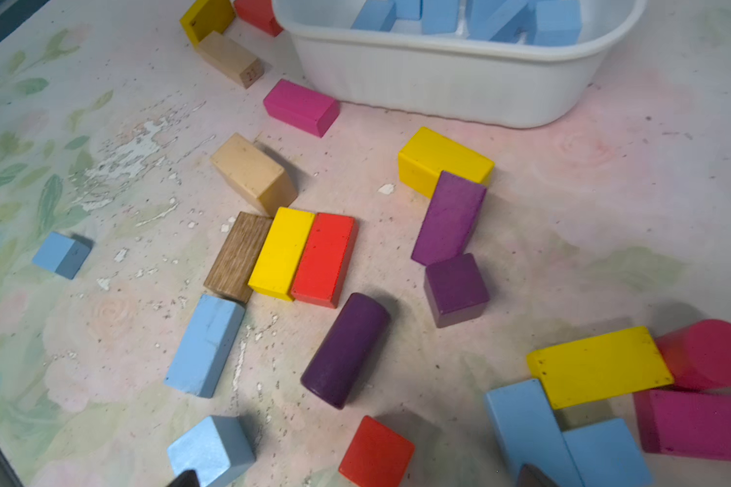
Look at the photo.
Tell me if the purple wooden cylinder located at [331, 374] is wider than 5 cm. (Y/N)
N
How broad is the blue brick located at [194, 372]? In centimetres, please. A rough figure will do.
3
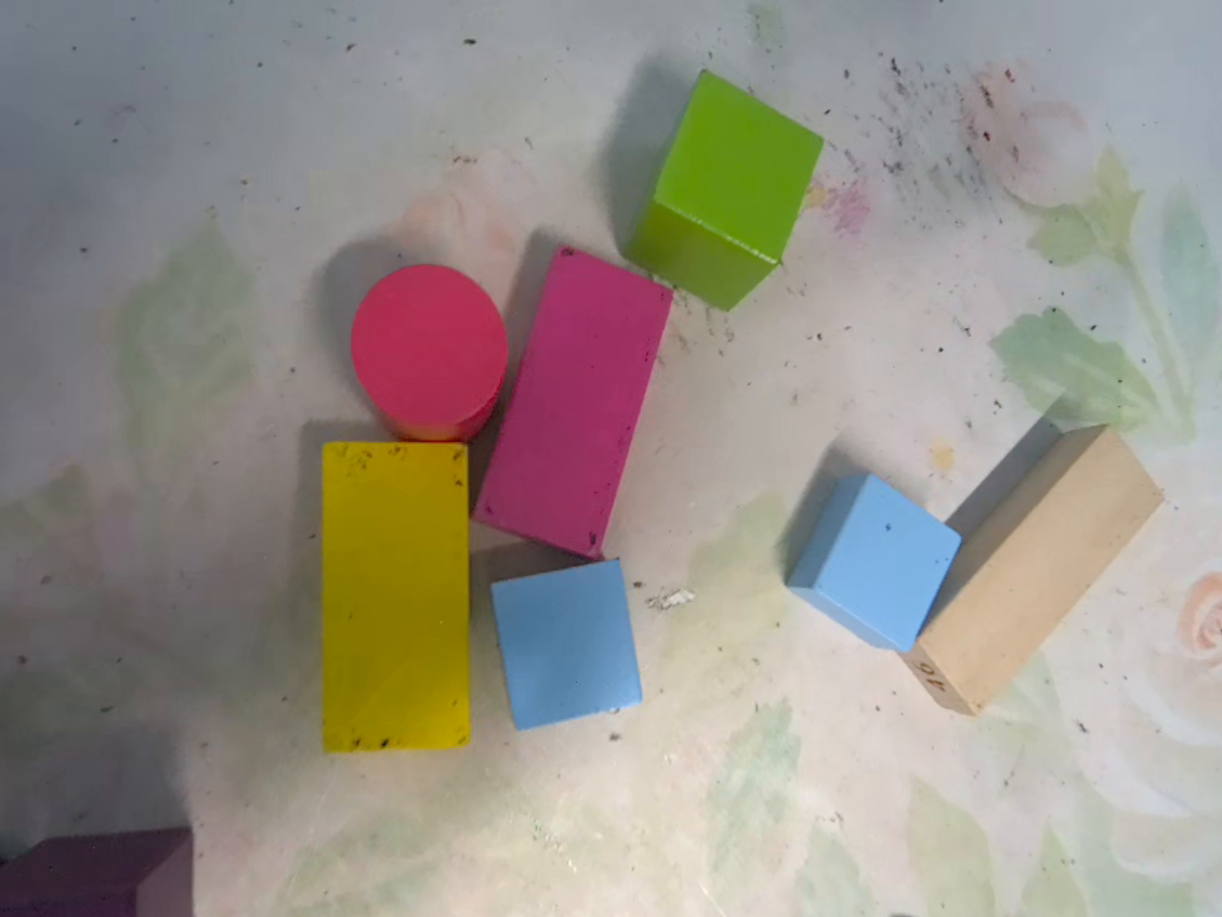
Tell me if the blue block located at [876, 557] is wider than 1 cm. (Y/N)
Y
